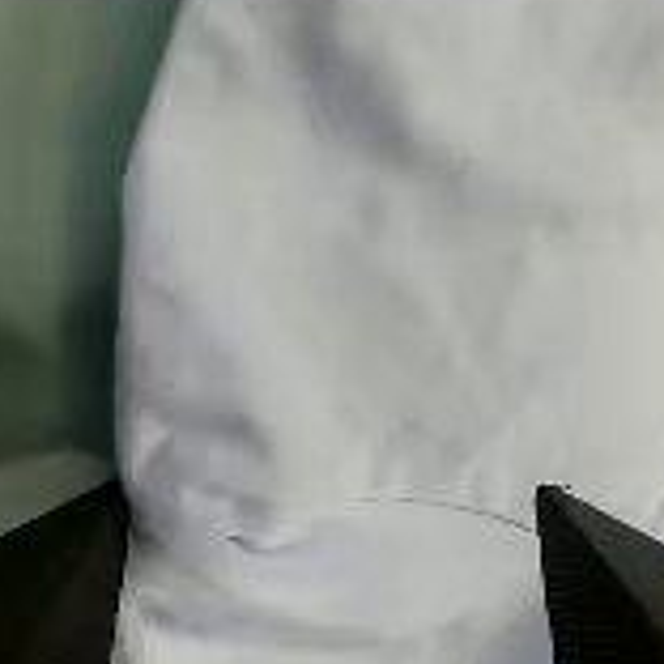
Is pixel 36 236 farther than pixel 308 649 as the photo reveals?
No

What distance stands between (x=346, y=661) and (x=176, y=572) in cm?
7.9

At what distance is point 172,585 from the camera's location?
204 mm

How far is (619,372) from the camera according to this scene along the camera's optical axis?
0.30m

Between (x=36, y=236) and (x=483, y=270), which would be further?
(x=483, y=270)

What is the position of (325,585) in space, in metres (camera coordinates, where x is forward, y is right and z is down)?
(0.241, -0.002, 0.060)

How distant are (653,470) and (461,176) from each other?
0.588 ft

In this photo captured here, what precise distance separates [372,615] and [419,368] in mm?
73

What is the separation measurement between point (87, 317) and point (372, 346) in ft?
0.23

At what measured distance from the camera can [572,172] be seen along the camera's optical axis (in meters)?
0.24

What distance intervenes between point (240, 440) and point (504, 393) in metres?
0.09

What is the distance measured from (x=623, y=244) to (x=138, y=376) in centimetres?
14.6

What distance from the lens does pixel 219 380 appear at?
0.619 feet

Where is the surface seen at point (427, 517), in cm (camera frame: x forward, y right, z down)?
(26.0, 2.4, 4.7)

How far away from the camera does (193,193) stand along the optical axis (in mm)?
167

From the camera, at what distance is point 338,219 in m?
0.19

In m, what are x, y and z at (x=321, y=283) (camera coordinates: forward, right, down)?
(0.196, -0.002, -0.009)

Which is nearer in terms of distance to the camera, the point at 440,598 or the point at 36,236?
the point at 36,236

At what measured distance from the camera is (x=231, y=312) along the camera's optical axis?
0.18m

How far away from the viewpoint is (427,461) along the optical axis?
0.25 meters

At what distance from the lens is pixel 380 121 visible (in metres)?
0.19
